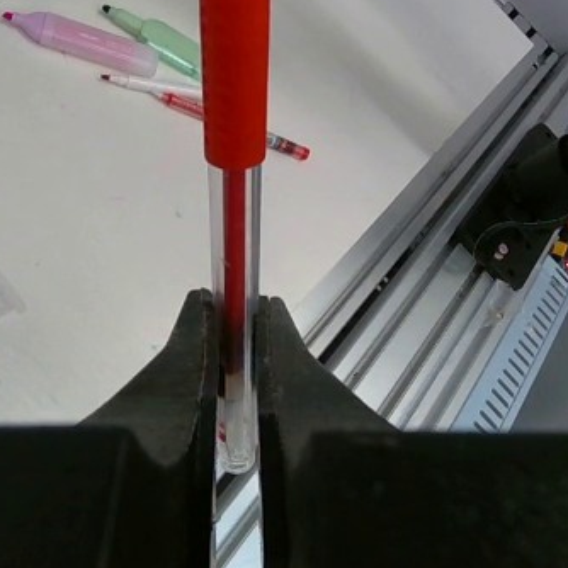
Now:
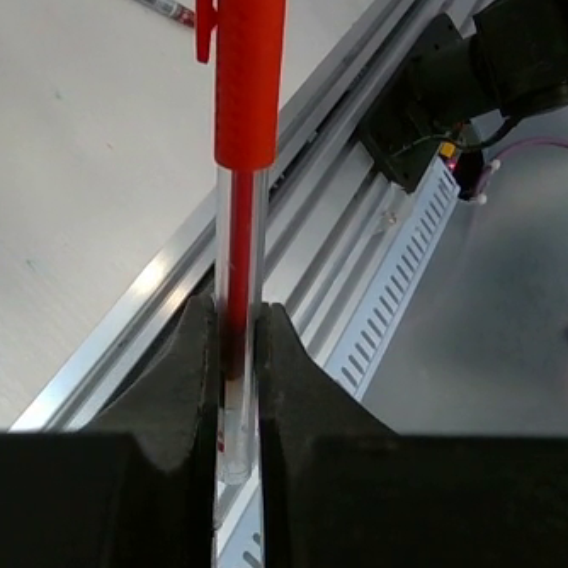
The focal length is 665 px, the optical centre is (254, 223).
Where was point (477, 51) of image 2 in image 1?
[565, 150]
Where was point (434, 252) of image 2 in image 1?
[551, 347]
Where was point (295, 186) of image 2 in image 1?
[395, 286]
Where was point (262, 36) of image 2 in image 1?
moved
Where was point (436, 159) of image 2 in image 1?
[545, 257]
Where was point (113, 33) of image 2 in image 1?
hidden
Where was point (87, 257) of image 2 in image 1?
hidden
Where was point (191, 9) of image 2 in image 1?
[289, 140]
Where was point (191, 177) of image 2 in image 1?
[294, 278]
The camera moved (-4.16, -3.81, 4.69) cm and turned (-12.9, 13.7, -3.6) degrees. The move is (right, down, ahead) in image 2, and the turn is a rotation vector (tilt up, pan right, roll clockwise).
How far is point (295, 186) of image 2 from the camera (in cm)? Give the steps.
Same point in image 1: (395, 286)
Lens distortion: small
With the camera's turn undone = (395, 286) rotated by (12.9, -13.7, 3.6) degrees = (234, 139)
Disparity in x = 234 - 295 = -61 px
Pixels from centre = 234 - 254 = -20 px
Depth = (focal length · move right - pixels from centre · move ahead) / disparity = (665 · (-4.16) - (-20) · 4.69) / (-61) = (-2766.4 - (-93.8)) / (-61) = -2672.6 / (-61) = 43.8 cm
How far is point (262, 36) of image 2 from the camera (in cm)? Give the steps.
Same point in image 1: it moved, so can't triangulate
Estimated depth ≈ 9.1 cm
